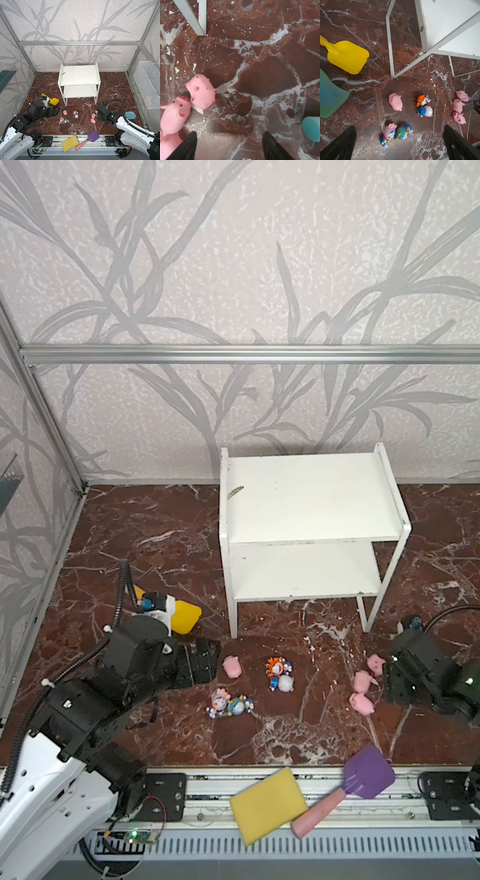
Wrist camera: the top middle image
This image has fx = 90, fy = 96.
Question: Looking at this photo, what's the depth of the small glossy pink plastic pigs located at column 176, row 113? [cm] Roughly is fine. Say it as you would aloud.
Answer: Twelve centimetres

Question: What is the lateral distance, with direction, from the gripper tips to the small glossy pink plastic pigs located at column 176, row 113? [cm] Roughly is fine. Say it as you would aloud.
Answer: Seven centimetres left

